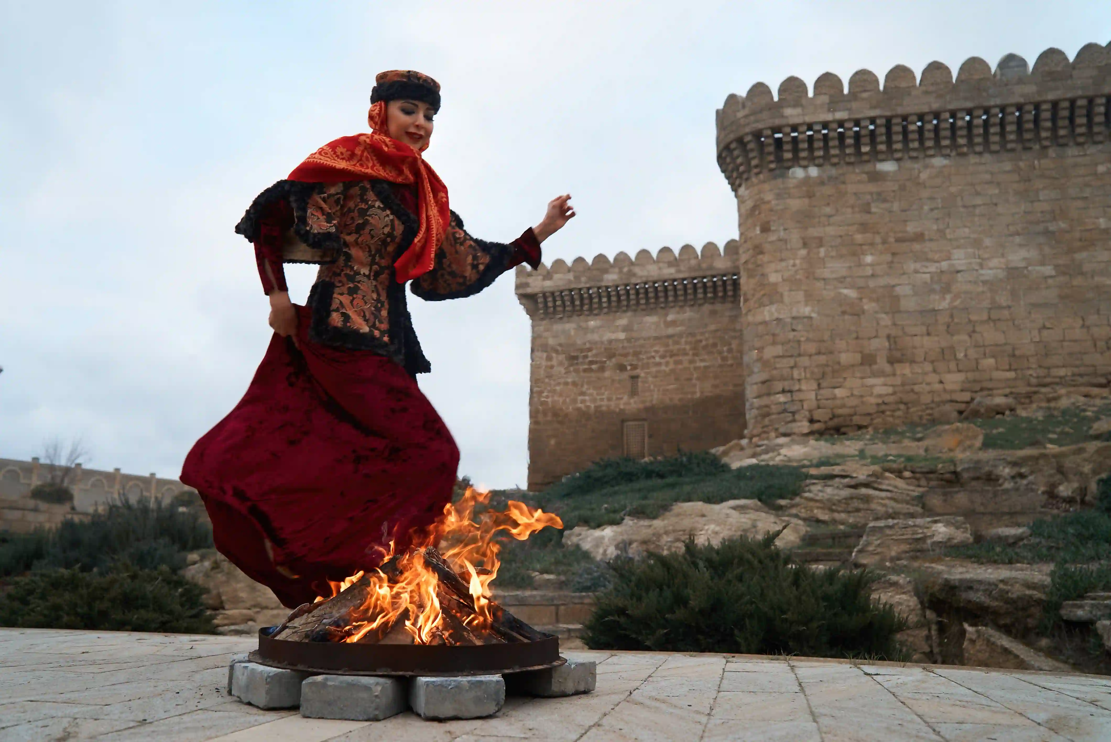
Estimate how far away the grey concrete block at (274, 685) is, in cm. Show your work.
Edges: (231, 680), (301, 694)
True size ≈ 21.1 cm
Apparent size = √((301 − 231)² + (694 − 680)²) = 71 px
Focal length ≈ 870 px
Depth = focal length × true size / apparent size = 870 × 21.1 / 71 = 258.5 cm
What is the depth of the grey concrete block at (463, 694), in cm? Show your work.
Edges: (409, 698), (505, 696)
True size ≈ 26.6 cm
Apparent size = √((505 − 409)² + (698 − 696)²) = 96 px
Depth = focal length × true size / apparent size = 870 × 26.6 / 96 = 241.1 cm
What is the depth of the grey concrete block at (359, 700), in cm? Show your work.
Edges: (300, 696), (406, 700)
True size ≈ 29.7 cm
Apparent size = √((406 − 300)² + (700 − 696)²) = 106 px
Depth = focal length × true size / apparent size = 870 × 29.7 / 106 = 243.8 cm
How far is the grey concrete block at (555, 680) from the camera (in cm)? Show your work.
Edges: (506, 687), (596, 673)
True size ≈ 30.0 cm
Apparent size = √((596 − 506)² + (687 − 673)²) = 91 px
Depth = focal length × true size / apparent size = 870 × 30.0 / 91 = 286.8 cm
